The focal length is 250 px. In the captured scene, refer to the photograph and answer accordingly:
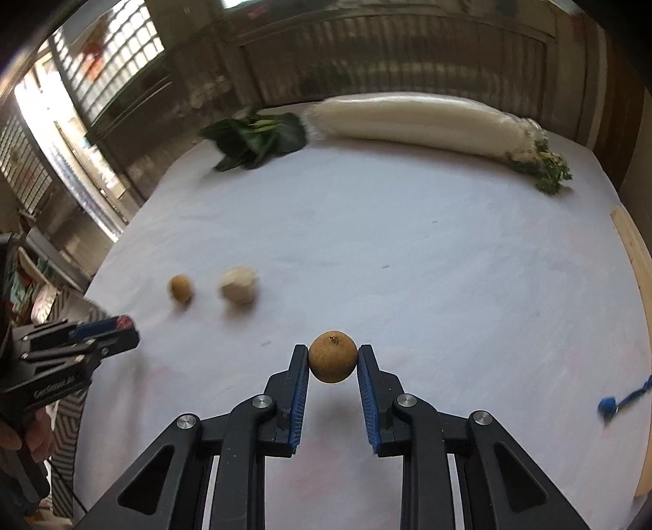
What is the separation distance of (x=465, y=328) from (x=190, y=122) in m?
0.78

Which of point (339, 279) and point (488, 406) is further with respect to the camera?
point (339, 279)

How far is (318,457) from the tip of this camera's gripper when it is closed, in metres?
0.06

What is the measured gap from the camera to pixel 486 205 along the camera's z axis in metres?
0.19

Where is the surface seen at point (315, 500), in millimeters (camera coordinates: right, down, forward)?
(-7, 120, 105)

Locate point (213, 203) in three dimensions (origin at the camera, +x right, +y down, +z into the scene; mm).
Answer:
(-147, -110, 287)

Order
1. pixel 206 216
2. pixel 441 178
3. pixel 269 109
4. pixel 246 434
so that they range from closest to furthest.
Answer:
pixel 246 434 → pixel 441 178 → pixel 206 216 → pixel 269 109

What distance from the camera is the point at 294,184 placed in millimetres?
262

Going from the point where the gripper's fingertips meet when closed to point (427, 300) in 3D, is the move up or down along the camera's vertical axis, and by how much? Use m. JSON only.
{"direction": "up", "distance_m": 0.029}

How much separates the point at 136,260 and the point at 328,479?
343 mm

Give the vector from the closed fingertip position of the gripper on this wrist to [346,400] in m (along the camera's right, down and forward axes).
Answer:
(0.010, 0.028, 0.006)

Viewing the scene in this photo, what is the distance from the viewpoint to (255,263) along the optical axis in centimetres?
20.8

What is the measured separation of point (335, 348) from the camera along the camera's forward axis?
4.38 inches

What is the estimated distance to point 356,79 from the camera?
0.36 meters

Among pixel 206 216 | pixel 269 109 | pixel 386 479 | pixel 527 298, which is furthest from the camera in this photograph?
pixel 269 109

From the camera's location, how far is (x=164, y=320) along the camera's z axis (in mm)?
200

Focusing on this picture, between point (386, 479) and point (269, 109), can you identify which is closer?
point (386, 479)

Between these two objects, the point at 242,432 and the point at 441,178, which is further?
the point at 441,178

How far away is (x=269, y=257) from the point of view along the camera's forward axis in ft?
0.69

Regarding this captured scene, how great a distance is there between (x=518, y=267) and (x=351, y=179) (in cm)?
17.9

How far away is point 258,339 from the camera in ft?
0.56

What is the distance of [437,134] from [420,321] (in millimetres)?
219

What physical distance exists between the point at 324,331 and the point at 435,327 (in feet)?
0.23

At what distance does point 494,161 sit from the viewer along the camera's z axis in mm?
219

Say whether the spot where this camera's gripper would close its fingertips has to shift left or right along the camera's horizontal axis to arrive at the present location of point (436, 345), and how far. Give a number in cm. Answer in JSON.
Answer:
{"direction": "right", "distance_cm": 6.5}

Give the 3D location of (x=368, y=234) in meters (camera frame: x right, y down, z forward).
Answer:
(0.033, -0.044, 0.198)

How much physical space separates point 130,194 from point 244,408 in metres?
1.33
